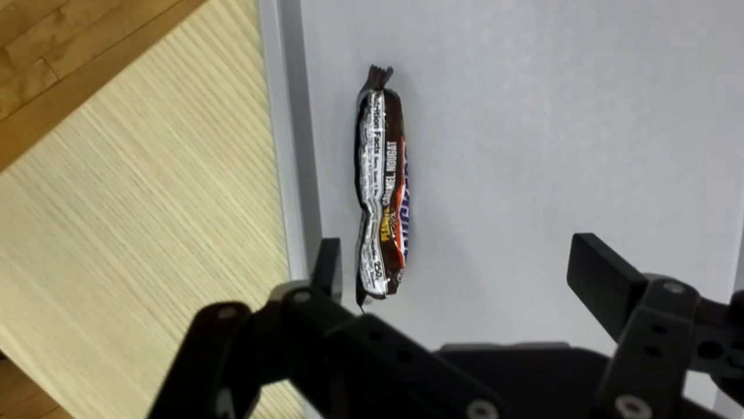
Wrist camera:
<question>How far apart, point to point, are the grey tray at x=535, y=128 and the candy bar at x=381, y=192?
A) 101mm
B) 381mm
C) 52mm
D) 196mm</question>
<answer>A)</answer>
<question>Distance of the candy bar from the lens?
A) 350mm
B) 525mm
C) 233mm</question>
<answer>C)</answer>
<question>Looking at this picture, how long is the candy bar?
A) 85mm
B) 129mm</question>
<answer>B)</answer>
